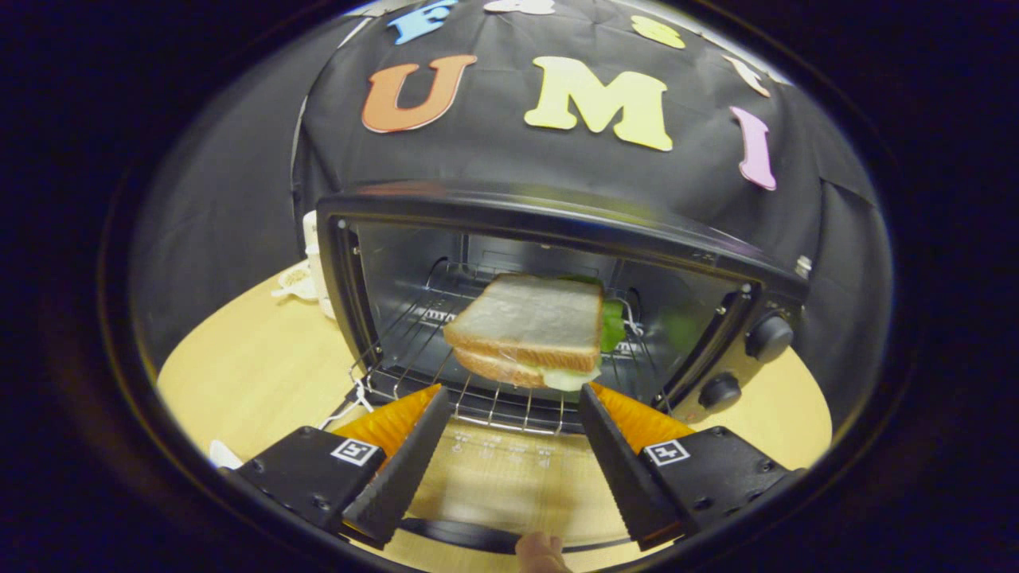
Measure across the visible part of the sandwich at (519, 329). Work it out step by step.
Physical size ≈ 9.4 cm
Opposite edges: (448, 323), (601, 338)
Size in pixels = √((601 − 448)² + (338 − 323)²) = 154 px
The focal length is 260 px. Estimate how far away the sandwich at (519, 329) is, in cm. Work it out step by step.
Depth = focal length × physical size / size in pixels = 260 × 9.4 / 154 = 15.9 cm
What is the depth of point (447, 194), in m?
0.107
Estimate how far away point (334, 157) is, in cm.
44.6
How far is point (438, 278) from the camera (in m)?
0.279
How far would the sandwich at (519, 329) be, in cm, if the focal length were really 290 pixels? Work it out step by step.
Depth = focal length × physical size / size in pixels = 290 × 9.4 / 154 = 17.7 cm
